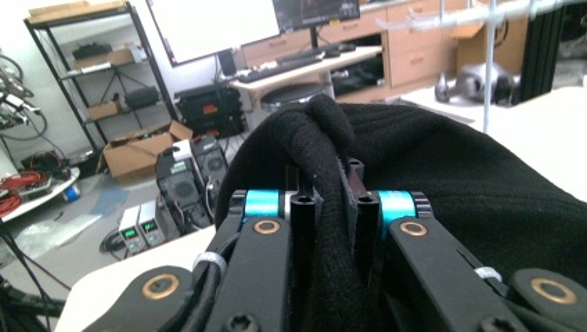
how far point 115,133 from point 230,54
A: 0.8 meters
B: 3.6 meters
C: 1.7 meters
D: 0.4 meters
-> C: 1.7 meters
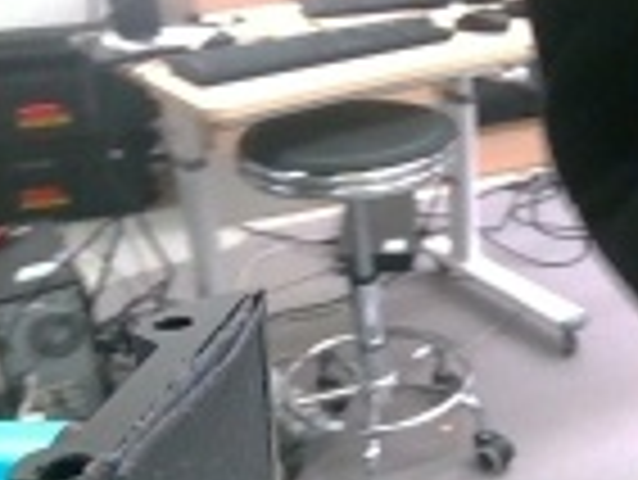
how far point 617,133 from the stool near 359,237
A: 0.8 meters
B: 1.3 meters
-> B: 1.3 meters
